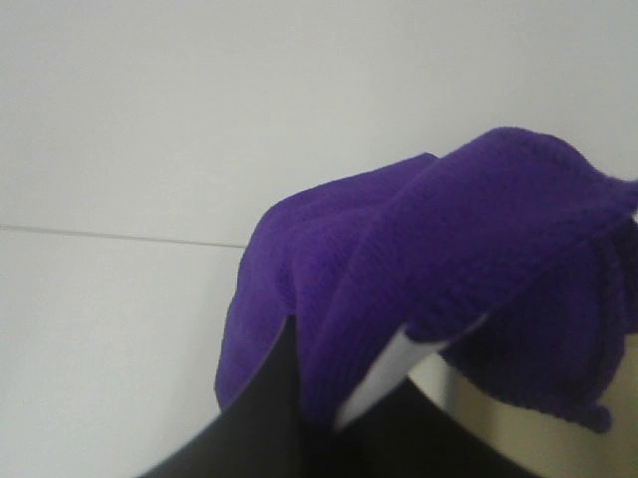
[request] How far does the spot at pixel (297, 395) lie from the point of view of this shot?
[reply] 8.1 cm
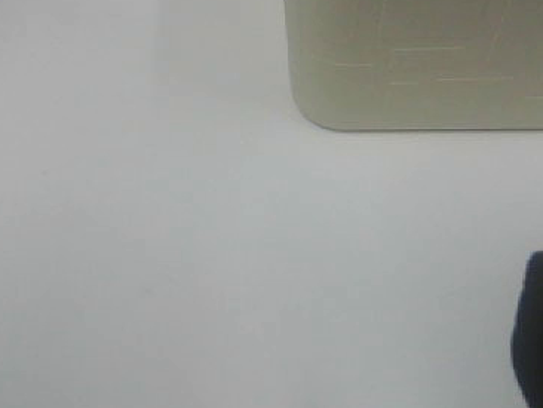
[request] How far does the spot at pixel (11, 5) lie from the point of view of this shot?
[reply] 51.5 cm
